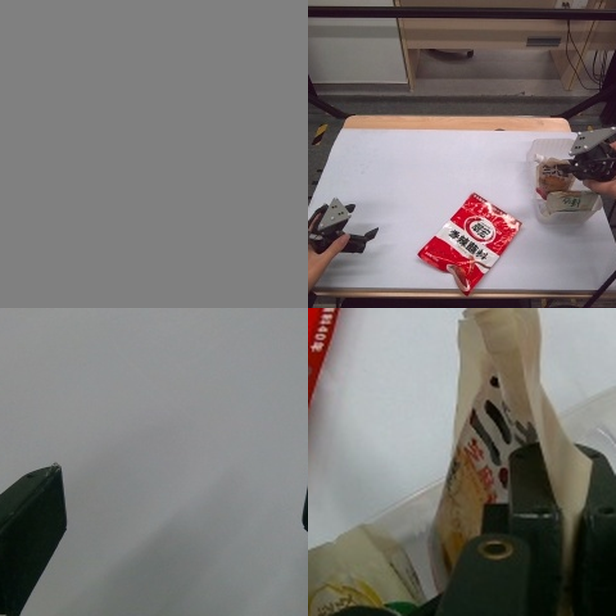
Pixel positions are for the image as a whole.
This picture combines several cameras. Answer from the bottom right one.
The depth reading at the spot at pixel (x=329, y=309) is 28.7 cm.
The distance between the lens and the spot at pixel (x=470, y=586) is 6.3 cm.
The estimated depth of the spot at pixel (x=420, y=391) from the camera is 29.4 cm.
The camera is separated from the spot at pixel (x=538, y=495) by 8.5 cm.
